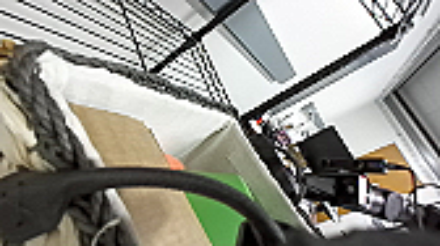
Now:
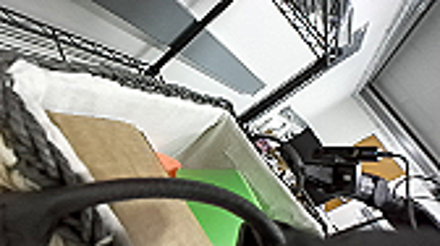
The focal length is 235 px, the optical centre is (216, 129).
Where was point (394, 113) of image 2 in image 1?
[418, 124]
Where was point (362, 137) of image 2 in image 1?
[381, 145]
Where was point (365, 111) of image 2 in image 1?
[387, 118]
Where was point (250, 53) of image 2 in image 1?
[288, 36]
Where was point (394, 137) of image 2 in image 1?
[415, 147]
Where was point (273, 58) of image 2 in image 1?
[309, 46]
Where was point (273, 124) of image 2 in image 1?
[294, 120]
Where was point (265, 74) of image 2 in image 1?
[299, 63]
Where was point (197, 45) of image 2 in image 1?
[241, 17]
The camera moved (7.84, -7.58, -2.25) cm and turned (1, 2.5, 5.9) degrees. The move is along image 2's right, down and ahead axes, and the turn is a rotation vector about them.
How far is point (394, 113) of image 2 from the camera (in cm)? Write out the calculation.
Match in image 1: (418, 124)
Lens distortion: small
With the camera's turn undone = (418, 124) rotated by (-1, -2.5, -5.9) degrees = (399, 109)
Parallax in x = 399 − 394 = 5 px, too small to triangulate
Depth ≈ 364.1 cm
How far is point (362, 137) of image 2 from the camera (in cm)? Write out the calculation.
Match in image 1: (381, 145)
Lens distortion: small
With the camera's turn undone = (381, 145) rotated by (-1, -2.5, -5.9) degrees = (367, 133)
Parallax in x = 367 − 362 = 5 px, too small to triangulate
Depth ≈ 377.1 cm
